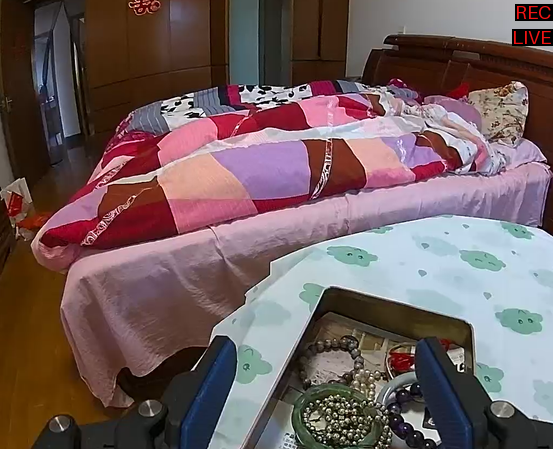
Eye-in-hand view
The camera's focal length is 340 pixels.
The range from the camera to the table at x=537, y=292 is 33 cm.
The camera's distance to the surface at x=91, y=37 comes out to 232 cm.
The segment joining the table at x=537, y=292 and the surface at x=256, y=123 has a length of 97 cm.
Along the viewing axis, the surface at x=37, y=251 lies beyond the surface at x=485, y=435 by 64 cm.
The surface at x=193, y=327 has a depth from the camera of 82 cm.
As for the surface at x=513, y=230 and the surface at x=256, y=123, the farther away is the surface at x=256, y=123.
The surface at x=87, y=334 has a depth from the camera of 71 cm.
